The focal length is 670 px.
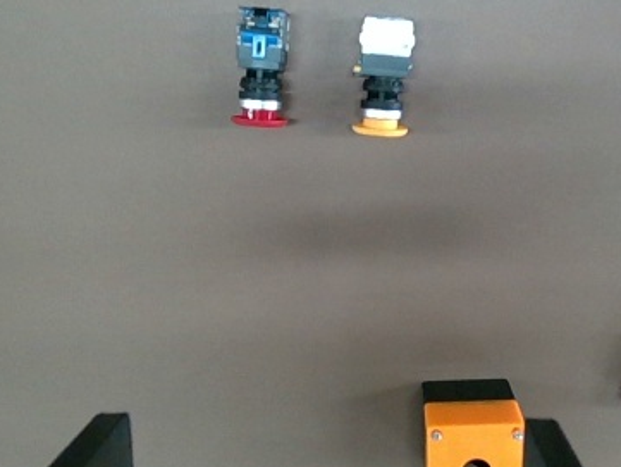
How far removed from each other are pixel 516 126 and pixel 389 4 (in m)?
0.13

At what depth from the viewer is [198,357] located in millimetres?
549

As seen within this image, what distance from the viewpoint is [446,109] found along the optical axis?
1.534 ft

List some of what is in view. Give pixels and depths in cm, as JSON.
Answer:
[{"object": "orange box", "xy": [475, 457], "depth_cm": 48.8}]

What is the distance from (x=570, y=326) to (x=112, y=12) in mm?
413

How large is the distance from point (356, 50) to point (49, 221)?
265 millimetres

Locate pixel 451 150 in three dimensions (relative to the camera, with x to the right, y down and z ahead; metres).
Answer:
(0.103, -0.060, 0.477)

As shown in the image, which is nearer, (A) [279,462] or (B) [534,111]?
(B) [534,111]

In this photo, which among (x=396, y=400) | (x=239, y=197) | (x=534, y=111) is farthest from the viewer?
(x=396, y=400)

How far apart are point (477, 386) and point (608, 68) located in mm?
263

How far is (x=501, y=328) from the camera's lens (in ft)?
1.70

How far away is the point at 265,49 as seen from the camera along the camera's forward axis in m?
0.43

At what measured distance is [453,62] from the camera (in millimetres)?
457

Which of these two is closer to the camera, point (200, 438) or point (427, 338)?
point (427, 338)

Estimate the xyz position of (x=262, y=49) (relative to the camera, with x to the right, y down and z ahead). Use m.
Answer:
(-0.031, -0.120, 0.433)

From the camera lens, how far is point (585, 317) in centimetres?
50.9

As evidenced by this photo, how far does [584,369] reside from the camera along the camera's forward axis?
523 mm

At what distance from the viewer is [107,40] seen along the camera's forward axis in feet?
1.56
